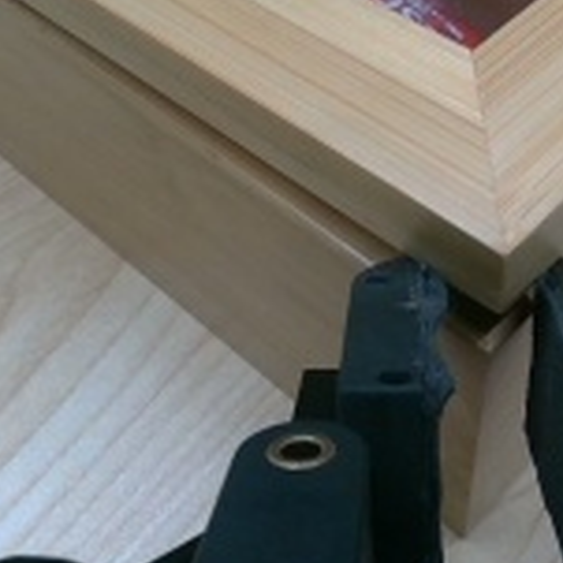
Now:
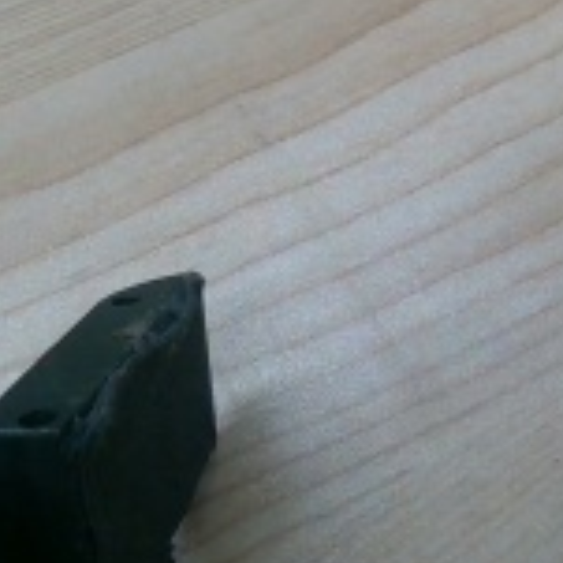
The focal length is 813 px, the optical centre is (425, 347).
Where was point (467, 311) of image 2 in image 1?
out of view
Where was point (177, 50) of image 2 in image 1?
out of view
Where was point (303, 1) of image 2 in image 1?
out of view
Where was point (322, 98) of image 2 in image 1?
out of view
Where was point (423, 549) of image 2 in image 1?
out of view
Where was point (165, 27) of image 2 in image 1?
out of view
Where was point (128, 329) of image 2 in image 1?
on the gripper
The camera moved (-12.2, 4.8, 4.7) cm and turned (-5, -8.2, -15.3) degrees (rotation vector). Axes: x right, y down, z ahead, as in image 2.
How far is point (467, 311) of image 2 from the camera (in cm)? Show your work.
In image 1: out of view, so can't triangulate
Estimated depth ~ 11.2 cm
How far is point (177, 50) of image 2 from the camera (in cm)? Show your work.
In image 1: out of view, so can't triangulate
Estimated depth ~ 13.4 cm
